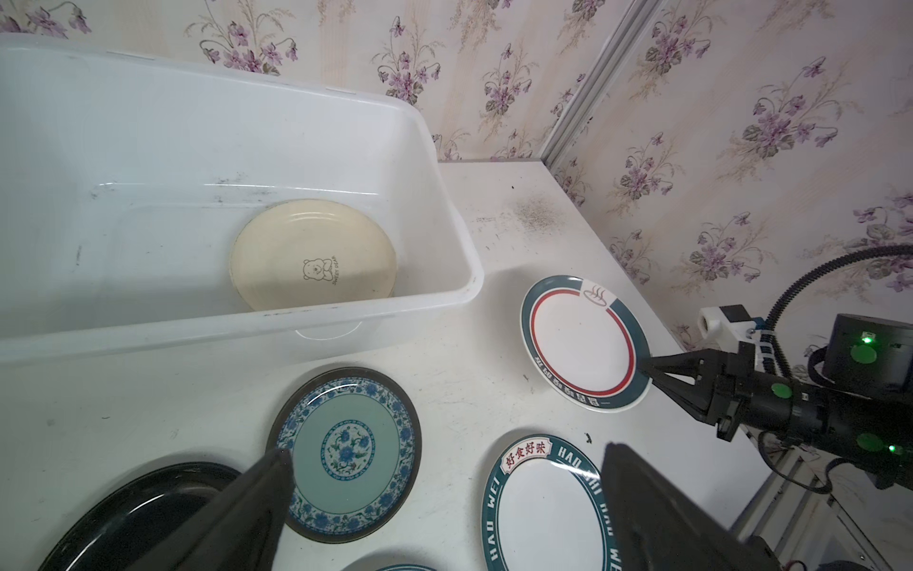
> Tell me whether the teal-patterned plate located at (347, 427) is left or right of the end effector.
Left
> Which way, and how far, should the hand shift sideways to be centered on the teal-rimmed plate located at (585, 341)?
18.8 centimeters right
> What is the projected distance from the fingertips to the teal-rimmed plate located at (585, 341) along the approach direction?
Roughly 30.2 centimeters
> Would a move to the left bring the gripper in line with the black plate located at (134, 518)?
Yes
> Tell me the sideways offset of the cream bear plate located at (312, 254) relative to the end effector.
18.2 centimeters left
